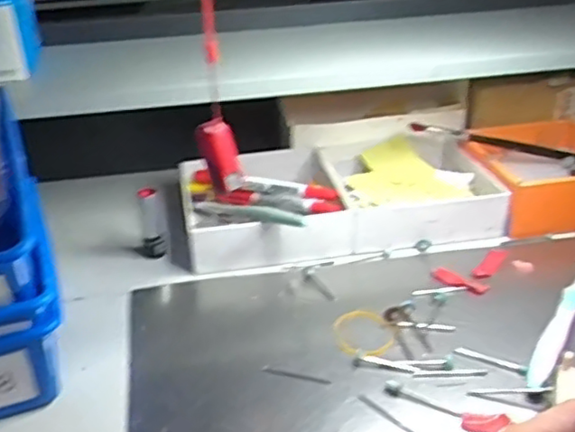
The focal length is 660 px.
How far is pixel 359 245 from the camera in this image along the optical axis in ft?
1.769

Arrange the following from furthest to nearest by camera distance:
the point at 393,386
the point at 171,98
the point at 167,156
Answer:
1. the point at 167,156
2. the point at 171,98
3. the point at 393,386

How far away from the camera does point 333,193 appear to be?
548mm

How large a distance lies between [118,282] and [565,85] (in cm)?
45.0

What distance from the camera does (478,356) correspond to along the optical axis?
0.426 m

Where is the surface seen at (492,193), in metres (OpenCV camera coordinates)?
(0.168, -0.018, 0.550)

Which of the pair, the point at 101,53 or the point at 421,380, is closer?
the point at 421,380

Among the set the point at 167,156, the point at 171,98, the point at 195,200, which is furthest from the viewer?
the point at 167,156

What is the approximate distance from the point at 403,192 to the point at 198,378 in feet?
0.844

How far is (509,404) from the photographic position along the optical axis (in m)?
0.393

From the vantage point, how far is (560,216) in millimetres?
577

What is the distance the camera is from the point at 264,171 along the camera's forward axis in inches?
24.82

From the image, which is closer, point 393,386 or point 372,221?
point 393,386

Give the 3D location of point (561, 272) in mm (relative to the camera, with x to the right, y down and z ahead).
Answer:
(211, 43, 518)

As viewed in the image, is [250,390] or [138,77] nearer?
[250,390]

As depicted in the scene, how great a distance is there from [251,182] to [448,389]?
25.8 centimetres

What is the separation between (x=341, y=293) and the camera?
1.620 ft

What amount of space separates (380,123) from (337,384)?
305 millimetres

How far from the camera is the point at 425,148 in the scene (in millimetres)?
629

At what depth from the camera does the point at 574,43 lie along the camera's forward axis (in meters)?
0.568

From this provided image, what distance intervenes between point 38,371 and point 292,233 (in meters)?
0.213

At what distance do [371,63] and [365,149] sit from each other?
104 mm

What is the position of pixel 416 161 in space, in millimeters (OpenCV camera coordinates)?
(119, -50, 616)
